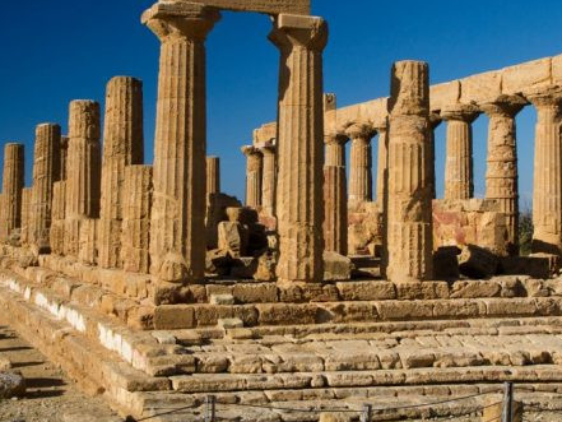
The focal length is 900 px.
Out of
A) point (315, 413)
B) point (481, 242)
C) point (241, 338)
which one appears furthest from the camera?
point (481, 242)

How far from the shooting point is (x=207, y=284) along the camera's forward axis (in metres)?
14.9

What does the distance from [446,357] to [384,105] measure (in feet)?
47.3

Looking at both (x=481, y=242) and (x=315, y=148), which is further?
(x=481, y=242)

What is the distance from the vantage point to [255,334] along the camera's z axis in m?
13.8

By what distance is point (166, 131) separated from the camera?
1472 cm

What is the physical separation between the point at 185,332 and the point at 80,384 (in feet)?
6.22

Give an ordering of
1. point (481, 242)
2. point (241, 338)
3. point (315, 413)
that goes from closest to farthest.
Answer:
point (315, 413), point (241, 338), point (481, 242)

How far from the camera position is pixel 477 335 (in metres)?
14.6

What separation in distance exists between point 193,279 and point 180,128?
248 centimetres

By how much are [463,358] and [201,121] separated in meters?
5.73

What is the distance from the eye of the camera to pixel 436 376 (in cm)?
1228

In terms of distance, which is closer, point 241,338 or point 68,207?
point 241,338

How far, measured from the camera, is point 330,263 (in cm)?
1645

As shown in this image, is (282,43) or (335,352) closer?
(335,352)

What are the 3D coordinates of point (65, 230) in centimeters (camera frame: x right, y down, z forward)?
(-554, 48, 2338)

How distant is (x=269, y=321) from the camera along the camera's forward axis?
14379mm

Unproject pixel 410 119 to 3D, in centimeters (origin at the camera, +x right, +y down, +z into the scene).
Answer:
(234, -165, 1607)

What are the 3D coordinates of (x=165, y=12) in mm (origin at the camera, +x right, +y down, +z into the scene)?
(-1860, -3189, 14346)

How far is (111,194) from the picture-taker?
19.5 m

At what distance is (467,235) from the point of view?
21.6 metres

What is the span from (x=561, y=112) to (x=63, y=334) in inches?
482

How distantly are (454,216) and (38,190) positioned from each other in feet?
40.4
